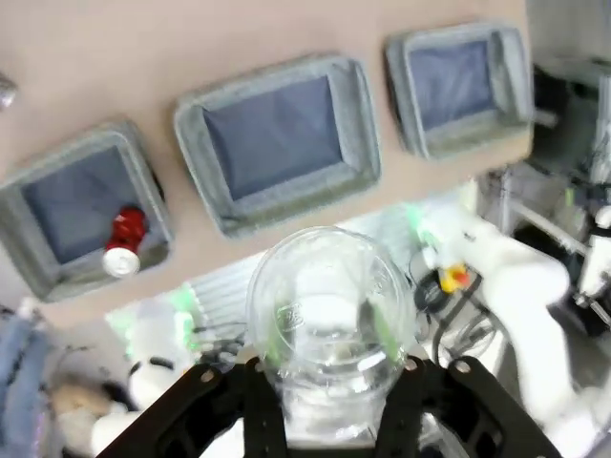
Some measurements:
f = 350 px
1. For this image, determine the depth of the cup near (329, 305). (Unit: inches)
4.0 in
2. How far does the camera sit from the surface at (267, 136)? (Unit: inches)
21.3 in
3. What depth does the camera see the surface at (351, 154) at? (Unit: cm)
59.0 cm
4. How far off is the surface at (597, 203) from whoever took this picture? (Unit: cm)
36.8 cm
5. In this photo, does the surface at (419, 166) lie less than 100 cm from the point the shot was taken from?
yes
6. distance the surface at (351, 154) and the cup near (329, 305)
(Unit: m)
0.519 m
